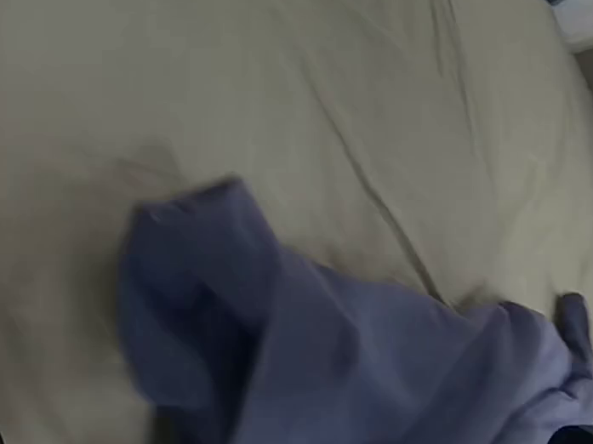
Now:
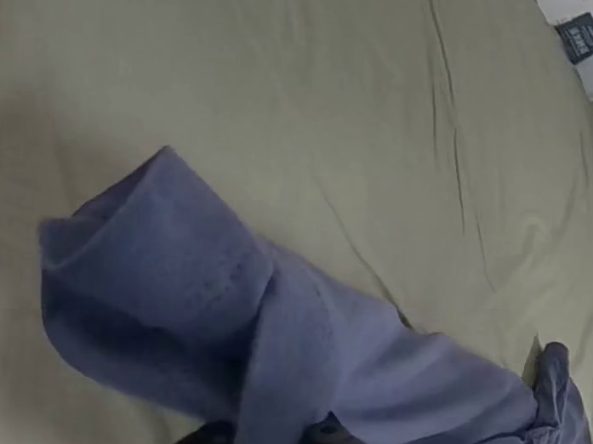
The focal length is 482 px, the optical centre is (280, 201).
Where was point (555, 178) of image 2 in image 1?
[546, 115]
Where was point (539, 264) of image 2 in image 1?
[541, 205]
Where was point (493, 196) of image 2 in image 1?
[497, 128]
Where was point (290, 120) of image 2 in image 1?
[278, 12]
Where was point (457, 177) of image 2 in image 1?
[464, 103]
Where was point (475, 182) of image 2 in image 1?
[481, 111]
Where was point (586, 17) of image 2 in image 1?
out of view
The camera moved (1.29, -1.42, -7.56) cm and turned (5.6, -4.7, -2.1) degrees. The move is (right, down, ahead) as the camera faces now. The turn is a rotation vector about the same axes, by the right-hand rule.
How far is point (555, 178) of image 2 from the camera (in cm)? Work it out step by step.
Same point in image 1: (546, 115)
Lens distortion: too large to triangulate
Estimated depth ≈ 68.9 cm
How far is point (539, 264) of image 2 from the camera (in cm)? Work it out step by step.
Same point in image 1: (541, 205)
Lens distortion: too large to triangulate
Estimated depth ≈ 55.0 cm
